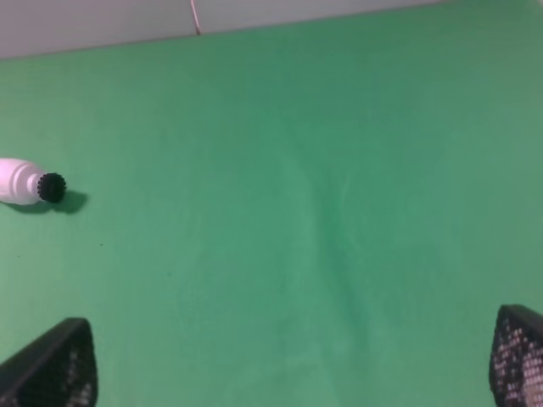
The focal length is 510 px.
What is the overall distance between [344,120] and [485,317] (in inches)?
9.32

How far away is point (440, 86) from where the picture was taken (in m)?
0.533

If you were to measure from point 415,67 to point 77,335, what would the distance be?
524mm

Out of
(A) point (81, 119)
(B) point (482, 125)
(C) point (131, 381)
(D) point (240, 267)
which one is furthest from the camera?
(A) point (81, 119)

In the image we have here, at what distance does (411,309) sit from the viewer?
1.219 ft

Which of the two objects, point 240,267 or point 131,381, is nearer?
point 131,381

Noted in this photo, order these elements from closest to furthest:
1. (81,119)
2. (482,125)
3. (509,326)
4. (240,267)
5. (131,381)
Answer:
(509,326)
(131,381)
(240,267)
(482,125)
(81,119)

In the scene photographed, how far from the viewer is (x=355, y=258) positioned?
15.96 inches

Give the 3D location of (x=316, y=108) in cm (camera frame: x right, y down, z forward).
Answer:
(4.8, -10.3, 53.2)

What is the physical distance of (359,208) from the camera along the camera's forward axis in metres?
0.438

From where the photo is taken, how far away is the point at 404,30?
1.986 ft

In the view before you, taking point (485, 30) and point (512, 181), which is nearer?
point (512, 181)

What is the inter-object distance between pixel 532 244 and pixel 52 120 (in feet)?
1.583

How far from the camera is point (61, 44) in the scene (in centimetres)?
60.8

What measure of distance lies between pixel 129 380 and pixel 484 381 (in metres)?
0.238

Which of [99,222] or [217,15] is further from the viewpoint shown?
[217,15]

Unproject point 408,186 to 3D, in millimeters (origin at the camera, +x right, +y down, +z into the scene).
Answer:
(122, -18, 449)

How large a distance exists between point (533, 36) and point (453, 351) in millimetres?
402

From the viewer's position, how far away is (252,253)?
0.420 meters

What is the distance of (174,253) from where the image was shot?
1.404ft

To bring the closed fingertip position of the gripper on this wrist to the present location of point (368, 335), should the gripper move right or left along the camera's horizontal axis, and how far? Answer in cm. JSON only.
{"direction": "right", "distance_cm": 6.5}

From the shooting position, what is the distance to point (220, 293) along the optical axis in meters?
0.397

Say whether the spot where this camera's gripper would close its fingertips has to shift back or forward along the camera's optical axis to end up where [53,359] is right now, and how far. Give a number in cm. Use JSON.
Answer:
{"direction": "back", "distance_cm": 2.3}

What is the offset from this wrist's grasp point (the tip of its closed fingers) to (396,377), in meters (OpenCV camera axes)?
(0.079, 0.082, 0.221)

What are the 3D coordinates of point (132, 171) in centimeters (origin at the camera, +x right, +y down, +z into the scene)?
(-13.3, -3.4, 49.8)

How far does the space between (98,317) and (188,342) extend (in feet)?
0.253

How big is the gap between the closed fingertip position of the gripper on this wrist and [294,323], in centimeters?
26.0
